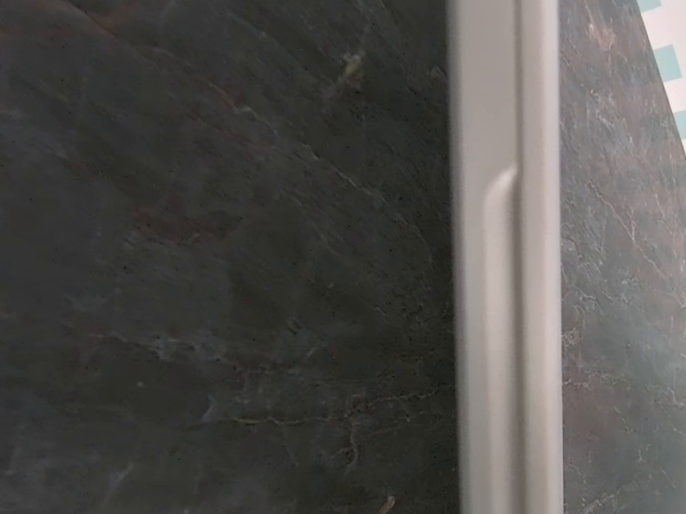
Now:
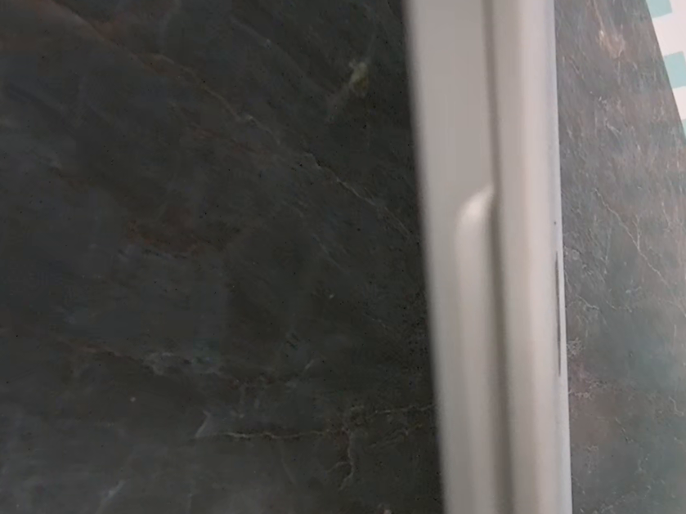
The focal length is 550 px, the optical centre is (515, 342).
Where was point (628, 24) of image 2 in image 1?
[617, 18]
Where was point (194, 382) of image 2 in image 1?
[198, 368]
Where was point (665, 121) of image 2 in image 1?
[657, 113]
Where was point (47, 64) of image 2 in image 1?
[50, 57]
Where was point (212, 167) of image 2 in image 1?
[212, 157]
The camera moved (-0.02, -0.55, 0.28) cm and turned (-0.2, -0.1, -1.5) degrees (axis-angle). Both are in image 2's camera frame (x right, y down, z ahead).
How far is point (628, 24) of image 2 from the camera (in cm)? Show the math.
In image 1: (617, 18)
Lens distortion: small, but non-square pixels can throw off triangulation
Depth by eye ≈ 33.6 cm
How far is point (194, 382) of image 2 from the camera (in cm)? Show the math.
In image 1: (198, 368)
Lens distortion: small
Without the rotation = (198, 368) rotated by (0.2, 0.1, 1.5) degrees = (199, 358)
Shift in y = 358 - 382 = -24 px
Pixels from centre = 358 - 342 = 16 px
Depth = (focal length · move down - pixels from centre · move ahead) / shift = (550 · (-0.55) - 16 · 0.28) / (-24) = (-302.5 - 4.48) / (-24) = -306.98 / (-24) = 12.8 cm
